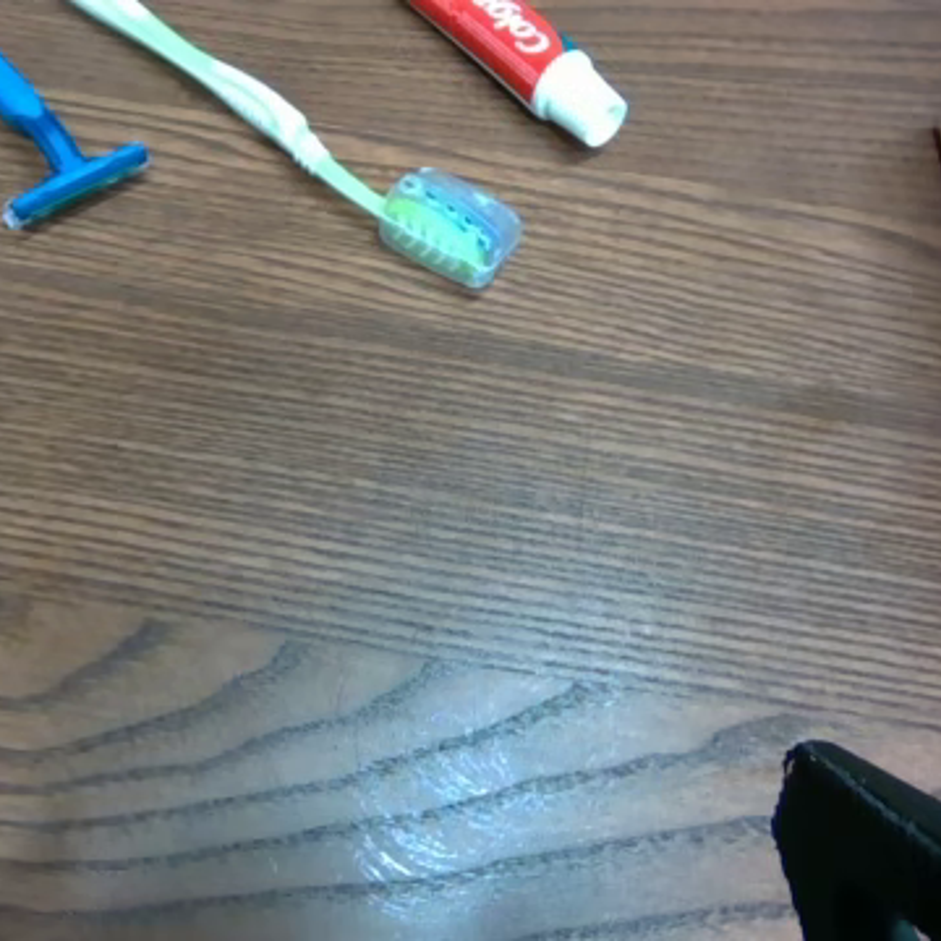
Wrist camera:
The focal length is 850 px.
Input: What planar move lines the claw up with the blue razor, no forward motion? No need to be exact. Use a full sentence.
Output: You point straight at the blue razor after moving 78 millimetres left and 44 millimetres up.
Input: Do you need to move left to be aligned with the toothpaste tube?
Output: no
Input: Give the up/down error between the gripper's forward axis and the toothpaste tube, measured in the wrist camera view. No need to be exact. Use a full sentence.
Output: To bring the jaws onto the toothpaste tube vertically in the wrist view, the gripper should travel 61 millimetres up.
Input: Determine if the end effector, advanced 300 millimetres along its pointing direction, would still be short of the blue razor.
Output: no
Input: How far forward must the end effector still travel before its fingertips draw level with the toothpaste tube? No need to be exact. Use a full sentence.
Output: Ignoring sideways offset, the toothpaste tube is ahead of the fingertips along the approach axis by 209 millimetres.
